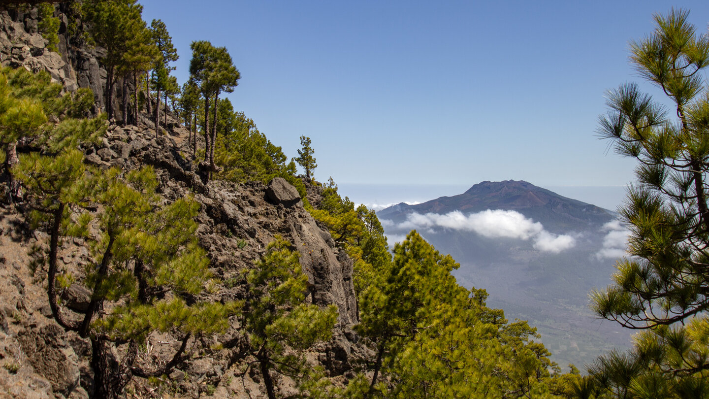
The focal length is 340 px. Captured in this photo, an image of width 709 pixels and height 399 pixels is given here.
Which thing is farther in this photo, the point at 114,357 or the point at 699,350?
the point at 114,357

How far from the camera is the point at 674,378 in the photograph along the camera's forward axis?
5.12 metres

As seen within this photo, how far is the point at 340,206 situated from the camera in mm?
40312

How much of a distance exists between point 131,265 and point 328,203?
2876 cm

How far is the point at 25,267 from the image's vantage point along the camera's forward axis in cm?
841

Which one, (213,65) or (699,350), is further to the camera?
(213,65)

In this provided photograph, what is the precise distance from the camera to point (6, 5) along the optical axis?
746 cm

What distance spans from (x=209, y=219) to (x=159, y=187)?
8.87 ft

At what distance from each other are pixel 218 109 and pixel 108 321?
39.0 m

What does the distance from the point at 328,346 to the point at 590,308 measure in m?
11.9

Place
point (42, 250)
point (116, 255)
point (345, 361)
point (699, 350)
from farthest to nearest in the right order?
point (345, 361) → point (42, 250) → point (116, 255) → point (699, 350)

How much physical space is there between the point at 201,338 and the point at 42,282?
4.86 meters

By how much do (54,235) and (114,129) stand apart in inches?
637

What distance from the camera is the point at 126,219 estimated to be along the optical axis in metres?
7.15

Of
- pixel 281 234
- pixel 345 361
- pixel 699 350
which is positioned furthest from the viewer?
pixel 281 234

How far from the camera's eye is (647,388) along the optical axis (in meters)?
4.70

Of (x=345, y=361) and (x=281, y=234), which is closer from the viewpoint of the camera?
(x=345, y=361)

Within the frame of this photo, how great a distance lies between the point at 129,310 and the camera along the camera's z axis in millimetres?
7254

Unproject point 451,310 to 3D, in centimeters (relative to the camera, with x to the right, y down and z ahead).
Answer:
(413, 472, 1442)

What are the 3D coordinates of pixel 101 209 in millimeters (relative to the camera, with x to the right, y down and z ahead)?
(-9407, 357, 12562)

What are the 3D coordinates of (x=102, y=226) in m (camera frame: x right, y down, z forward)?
(-5.32, 0.57, 7.11)

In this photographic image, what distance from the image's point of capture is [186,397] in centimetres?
966

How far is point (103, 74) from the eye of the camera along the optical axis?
30.9 m
